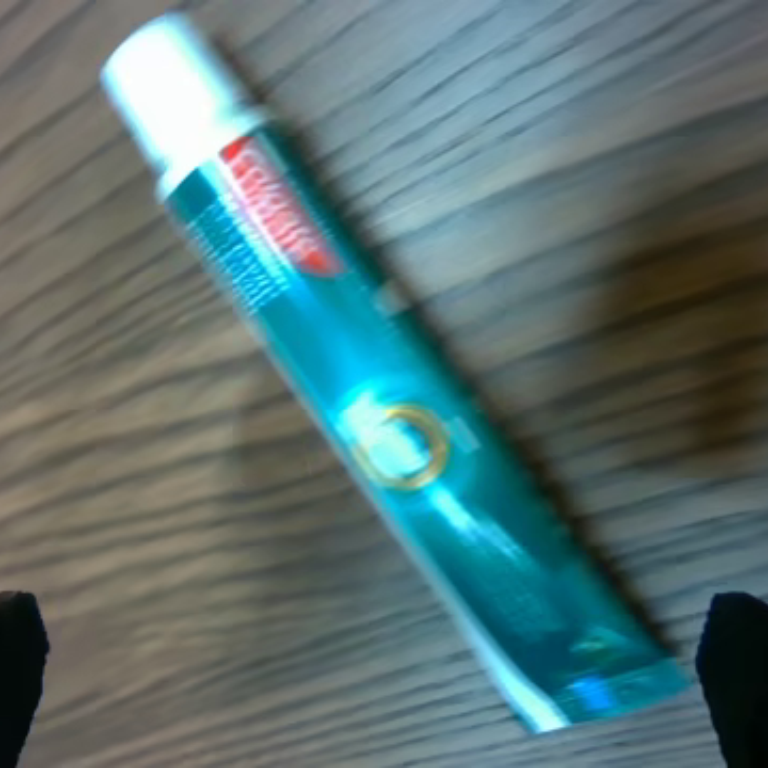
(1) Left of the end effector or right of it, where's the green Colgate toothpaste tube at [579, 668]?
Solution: right
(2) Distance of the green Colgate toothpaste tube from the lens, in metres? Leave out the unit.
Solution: 0.126
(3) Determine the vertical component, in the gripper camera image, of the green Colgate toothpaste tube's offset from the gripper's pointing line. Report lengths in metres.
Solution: down by 0.029
